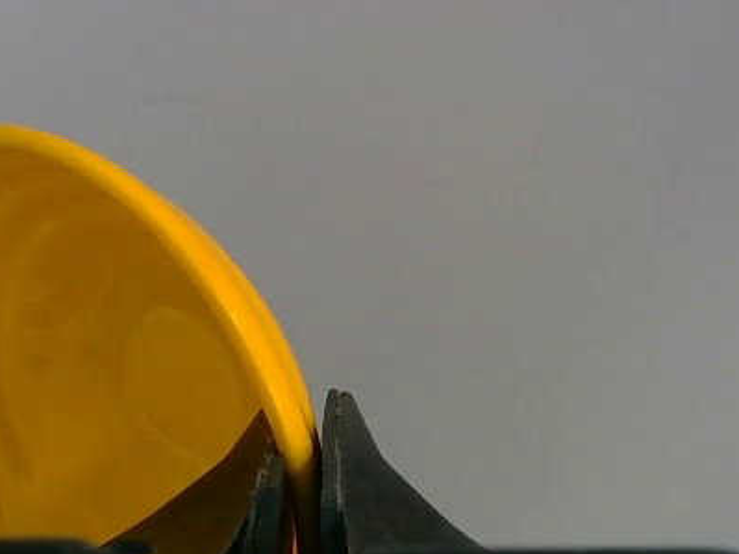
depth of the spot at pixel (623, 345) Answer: Approximately 0.343 metres
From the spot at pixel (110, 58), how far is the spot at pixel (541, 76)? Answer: Approximately 0.192 metres
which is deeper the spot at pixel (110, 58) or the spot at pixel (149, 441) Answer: The spot at pixel (110, 58)
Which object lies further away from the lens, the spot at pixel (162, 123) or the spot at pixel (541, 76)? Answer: The spot at pixel (162, 123)
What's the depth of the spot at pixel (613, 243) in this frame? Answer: Approximately 0.322 metres
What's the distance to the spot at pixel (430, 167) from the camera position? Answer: Approximately 0.326 metres
